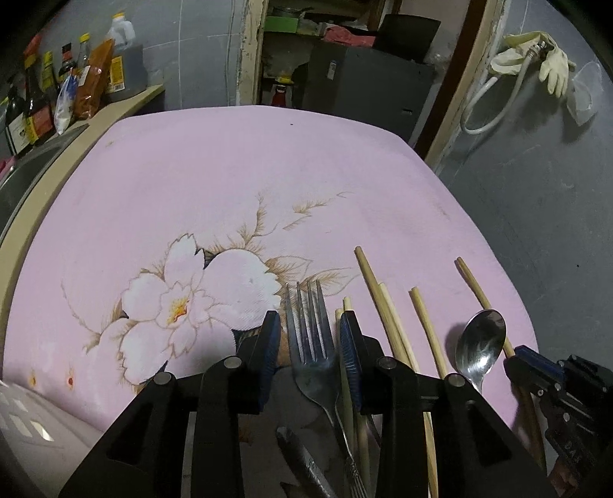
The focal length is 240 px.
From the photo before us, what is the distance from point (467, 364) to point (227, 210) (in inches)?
7.45

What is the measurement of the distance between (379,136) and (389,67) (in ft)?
2.682

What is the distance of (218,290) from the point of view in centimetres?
12.4

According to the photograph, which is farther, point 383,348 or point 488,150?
point 488,150

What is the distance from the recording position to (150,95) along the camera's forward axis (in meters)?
0.366

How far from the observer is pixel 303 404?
96mm

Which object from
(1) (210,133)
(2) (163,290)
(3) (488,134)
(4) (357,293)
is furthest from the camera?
(3) (488,134)

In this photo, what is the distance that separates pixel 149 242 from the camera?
135 mm

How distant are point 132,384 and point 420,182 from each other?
1.003 ft

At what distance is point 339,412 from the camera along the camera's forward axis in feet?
0.315

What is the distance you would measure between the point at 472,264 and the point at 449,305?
59mm

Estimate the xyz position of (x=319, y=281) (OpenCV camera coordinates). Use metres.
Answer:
(0.008, 0.020, 0.142)

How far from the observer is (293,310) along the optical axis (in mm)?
127

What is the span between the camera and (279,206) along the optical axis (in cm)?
17.2

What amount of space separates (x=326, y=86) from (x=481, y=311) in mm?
1139

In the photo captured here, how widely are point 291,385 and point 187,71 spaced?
0.677m

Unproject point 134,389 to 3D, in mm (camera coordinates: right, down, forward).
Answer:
(-89, 71, 80)

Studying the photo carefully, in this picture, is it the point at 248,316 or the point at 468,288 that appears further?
the point at 468,288

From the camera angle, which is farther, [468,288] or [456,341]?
[468,288]

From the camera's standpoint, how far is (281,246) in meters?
0.151

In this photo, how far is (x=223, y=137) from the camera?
220 mm

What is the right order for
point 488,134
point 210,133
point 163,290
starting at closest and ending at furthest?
point 163,290, point 210,133, point 488,134

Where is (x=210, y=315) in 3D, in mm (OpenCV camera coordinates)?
(-51, 35, 114)
